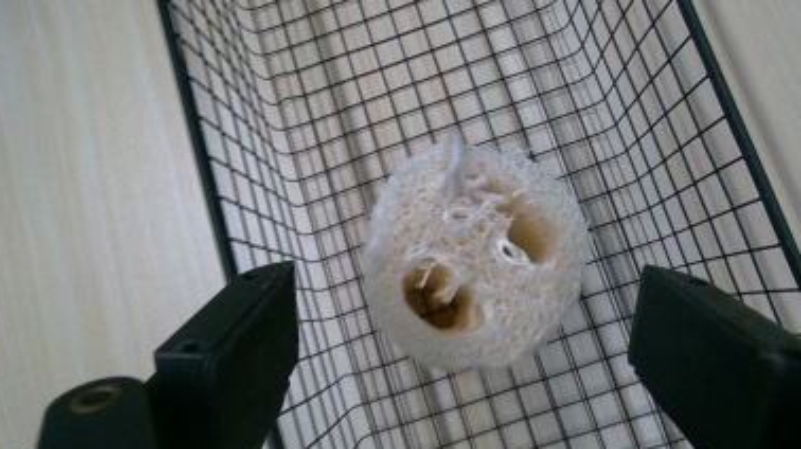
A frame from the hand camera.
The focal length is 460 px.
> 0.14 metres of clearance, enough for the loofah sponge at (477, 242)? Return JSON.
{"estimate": true}
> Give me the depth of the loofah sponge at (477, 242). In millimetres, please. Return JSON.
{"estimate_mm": 123}
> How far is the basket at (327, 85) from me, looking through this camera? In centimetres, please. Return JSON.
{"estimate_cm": 21.9}
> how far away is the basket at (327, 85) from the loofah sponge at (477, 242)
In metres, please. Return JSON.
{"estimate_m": 0.137}
